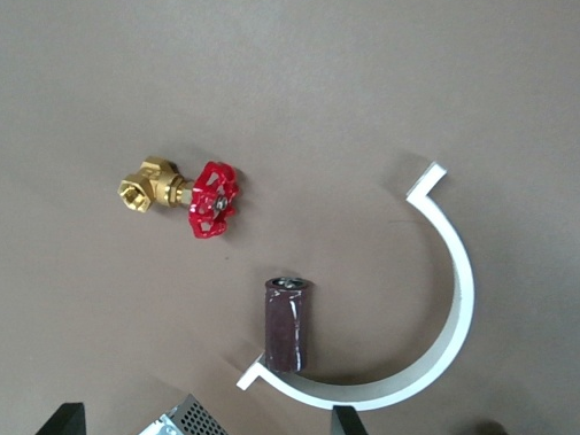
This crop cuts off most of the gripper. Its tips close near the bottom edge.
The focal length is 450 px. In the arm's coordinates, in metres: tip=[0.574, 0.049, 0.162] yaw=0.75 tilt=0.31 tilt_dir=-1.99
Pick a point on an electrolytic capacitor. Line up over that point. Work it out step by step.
Electrolytic capacitor: pixel (286, 293)
Spot straight below the gripper: (279, 313)
Offset right in the image ≈ 0.004 m
Offset up in the image ≈ 0.014 m
Image right, in the arm's axes = (cos(yaw), sin(yaw)) = (cos(0.75), sin(0.75)) = (0.732, 0.682)
Image up, in the arm's axes = (-sin(yaw), cos(yaw)) = (-0.682, 0.732)
Move = offset right × image right + offset up × image up = 0.004 × (0.732, 0.682) + 0.014 × (-0.682, 0.732) = (-0.007, 0.013) m
Target = tip + move = (0.574, 0.049) + (-0.007, 0.013) = (0.567, 0.062) m
Distance to move = √((-0.007)² + 0.013²) = 0.015 m
Lined up before moving (within 0.02 m)? 0.015 < 0.02, so yes
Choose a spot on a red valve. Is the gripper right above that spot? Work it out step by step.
Red valve: pixel (215, 189)
Spot straight below the gripper: (279, 313)
Offset right in the image ≈ -0.038 m
Offset up in the image ≈ 0.083 m
Image right, in the arm's axes = (cos(yaw), sin(yaw)) = (cos(0.75), sin(0.75)) = (0.732, 0.682)
Image up, in the arm's axes = (-sin(yaw), cos(yaw)) = (-0.682, 0.732)
Move = offset right × image right + offset up × image up = -0.038 × (0.732, 0.682) + 0.083 × (-0.682, 0.732) = (-0.084, 0.035) m
Target = tip + move = (0.574, 0.049) + (-0.084, 0.035) = (0.490, 0.084) m
Distance to move = √((-0.084)² + 0.035²) = 0.091 m
Lined up (within 0.02 m)? 0.091 ≥ 0.02, so no
